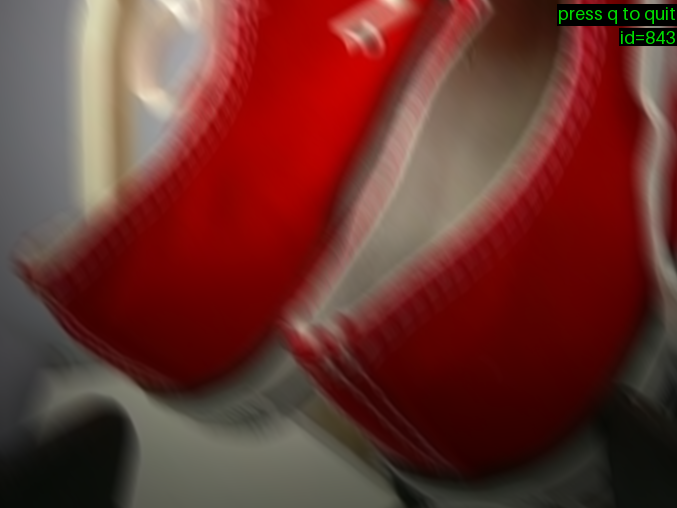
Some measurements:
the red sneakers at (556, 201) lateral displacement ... 3.3cm to the right
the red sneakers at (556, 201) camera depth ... 13.8cm
